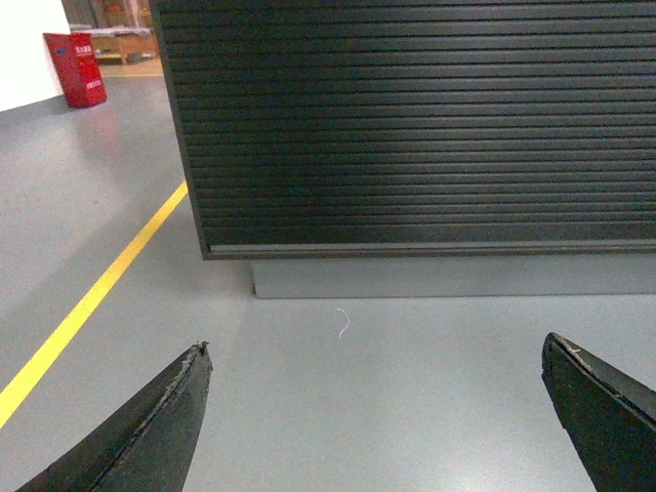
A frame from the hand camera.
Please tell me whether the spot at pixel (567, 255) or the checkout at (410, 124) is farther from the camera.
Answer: the spot at pixel (567, 255)
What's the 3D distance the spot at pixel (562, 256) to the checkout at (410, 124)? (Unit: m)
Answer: 0.498 m
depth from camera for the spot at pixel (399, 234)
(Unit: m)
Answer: 0.874 m
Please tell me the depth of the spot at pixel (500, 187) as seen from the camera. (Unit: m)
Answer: 0.821 m
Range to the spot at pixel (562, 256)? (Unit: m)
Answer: 0.956 m
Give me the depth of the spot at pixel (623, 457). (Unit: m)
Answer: 0.076 m
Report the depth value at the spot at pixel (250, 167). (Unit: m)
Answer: 0.808 m
